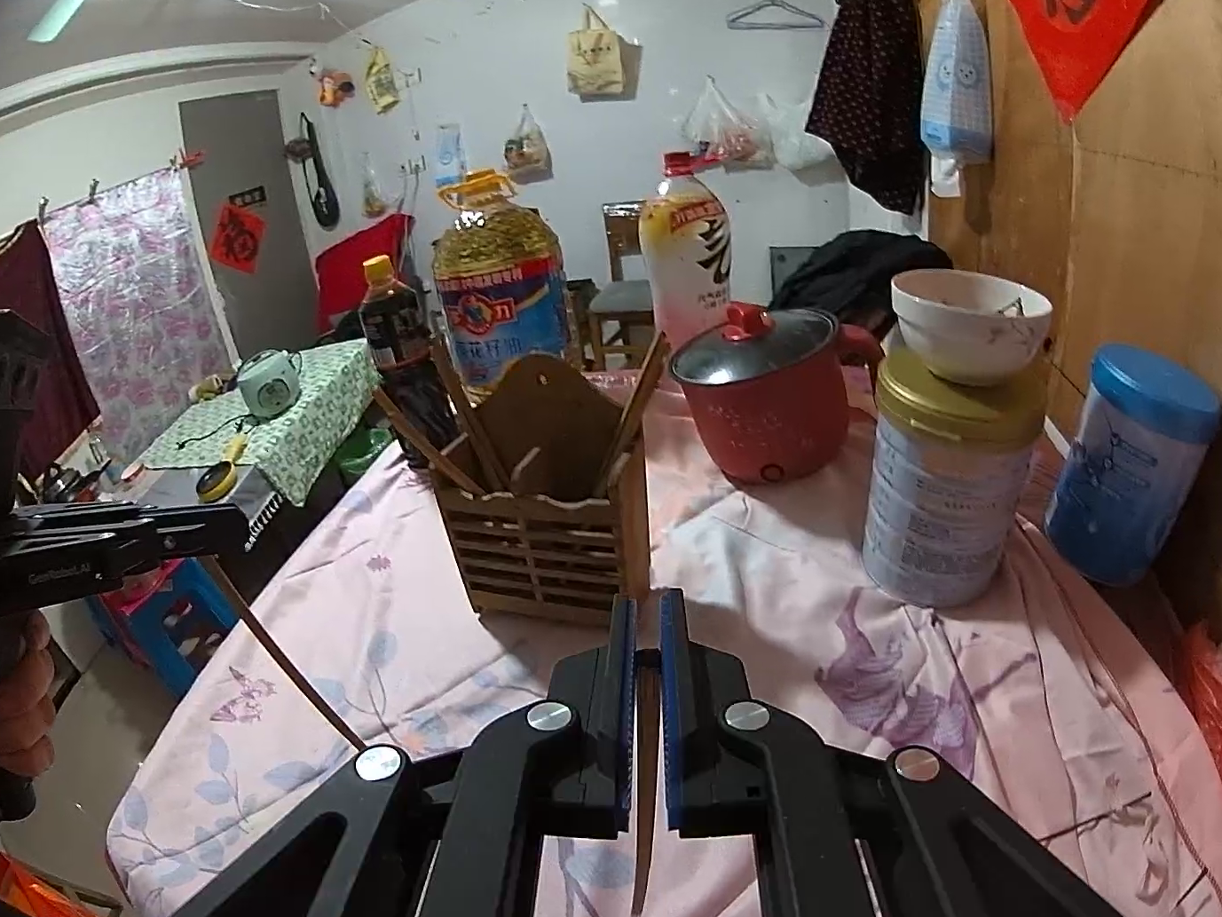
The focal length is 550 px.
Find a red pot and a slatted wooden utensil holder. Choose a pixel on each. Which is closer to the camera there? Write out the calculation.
Red pot: pixel (764, 384), depth ~ 45.1 cm
Slatted wooden utensil holder: pixel (547, 549), depth ~ 37.8 cm
Compare the depths: 37.8 < 45.1
Answer: slatted wooden utensil holder
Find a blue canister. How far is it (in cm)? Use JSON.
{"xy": [1119, 473], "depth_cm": 30.5}
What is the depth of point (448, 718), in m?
0.349
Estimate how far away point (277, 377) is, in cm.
148.7
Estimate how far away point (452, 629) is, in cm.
42.5
